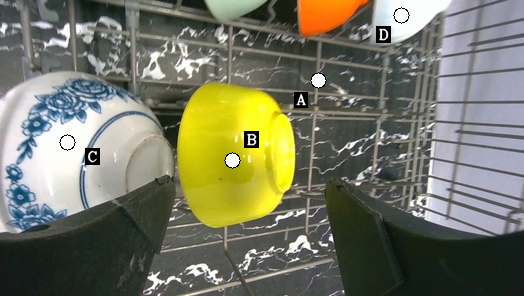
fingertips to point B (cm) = 2.4
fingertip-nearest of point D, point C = point C
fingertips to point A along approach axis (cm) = 22.1
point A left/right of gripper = right
